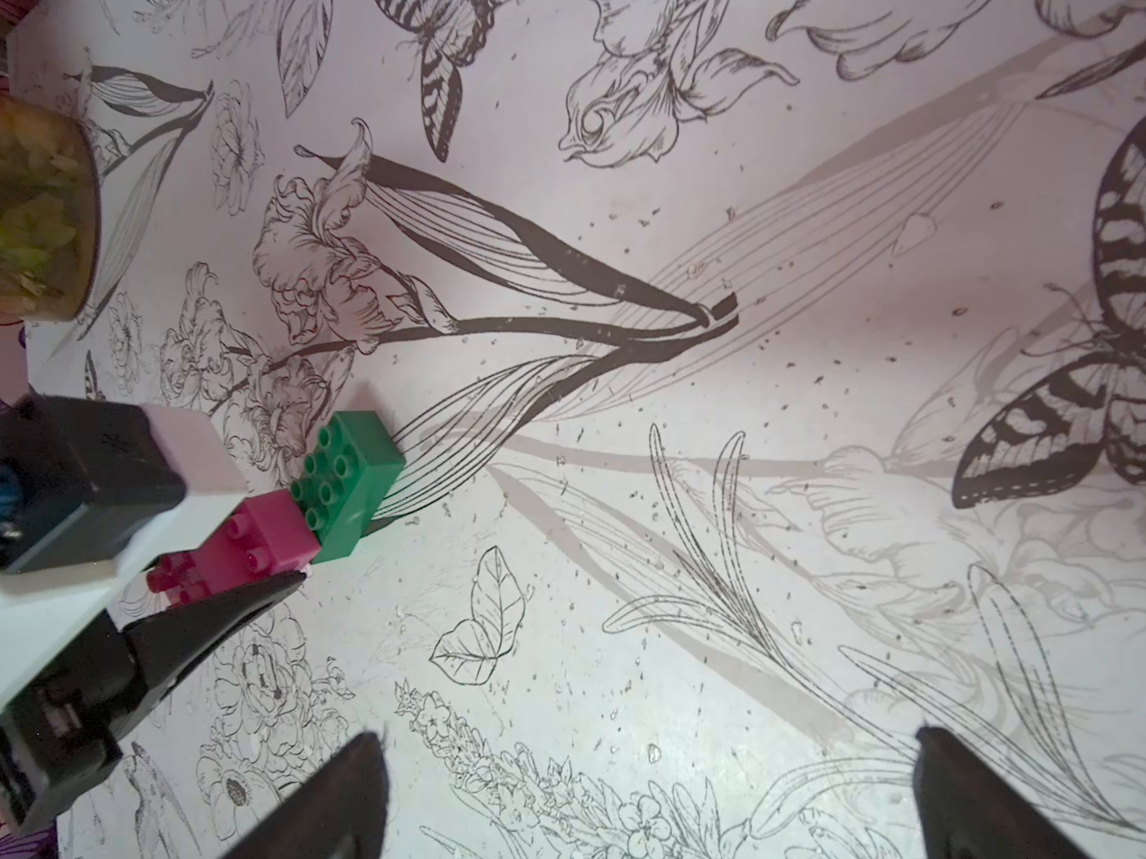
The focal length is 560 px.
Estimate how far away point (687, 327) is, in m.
0.18
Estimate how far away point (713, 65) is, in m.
0.17
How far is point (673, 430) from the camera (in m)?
0.19
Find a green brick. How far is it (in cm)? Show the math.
Position in the image: (353, 466)
Edge pixels: (311, 529), (379, 420)
Span in the image = √((379 - 311)² + (529 - 420)²) = 128 px
Actual span ≈ 5.5 cm
Distance from the camera = focal length · actual span / span in the image = 560 · 5.5 / 128 = 24.1 cm
